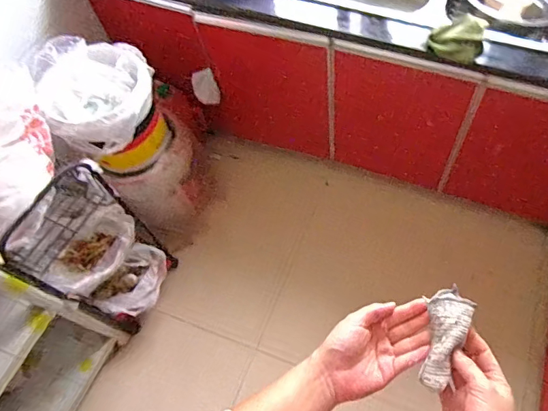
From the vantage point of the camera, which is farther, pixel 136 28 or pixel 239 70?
pixel 239 70

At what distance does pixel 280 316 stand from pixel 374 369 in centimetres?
96.8

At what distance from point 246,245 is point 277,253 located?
0.11 meters

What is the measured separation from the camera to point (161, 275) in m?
1.35

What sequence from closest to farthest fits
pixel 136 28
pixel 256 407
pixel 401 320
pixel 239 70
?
pixel 256 407
pixel 401 320
pixel 136 28
pixel 239 70

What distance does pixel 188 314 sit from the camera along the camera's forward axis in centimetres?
144.2

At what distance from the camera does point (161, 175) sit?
4.292 feet

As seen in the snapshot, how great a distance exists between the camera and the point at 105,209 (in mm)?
1087

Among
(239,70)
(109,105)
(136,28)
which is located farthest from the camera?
(239,70)

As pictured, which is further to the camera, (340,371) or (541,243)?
(541,243)

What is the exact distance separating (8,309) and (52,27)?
0.69 metres

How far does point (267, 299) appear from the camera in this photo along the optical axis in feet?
4.77

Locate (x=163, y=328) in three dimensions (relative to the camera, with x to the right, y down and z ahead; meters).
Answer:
(-0.330, 0.375, 1.430)

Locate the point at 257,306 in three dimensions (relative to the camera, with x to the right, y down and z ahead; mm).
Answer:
(-43, 322, 1450)

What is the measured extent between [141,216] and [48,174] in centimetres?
41.3

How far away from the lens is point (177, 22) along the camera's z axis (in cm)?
127.5

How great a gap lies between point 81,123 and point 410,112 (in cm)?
88.0

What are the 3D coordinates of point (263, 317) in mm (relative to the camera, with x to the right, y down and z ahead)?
(-23, 353, 1433)

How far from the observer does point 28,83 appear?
1026mm

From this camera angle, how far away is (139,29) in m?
1.26

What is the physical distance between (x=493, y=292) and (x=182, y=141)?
1.12 meters

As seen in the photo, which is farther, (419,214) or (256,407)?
(419,214)

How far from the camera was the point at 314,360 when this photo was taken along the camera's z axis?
0.48 m
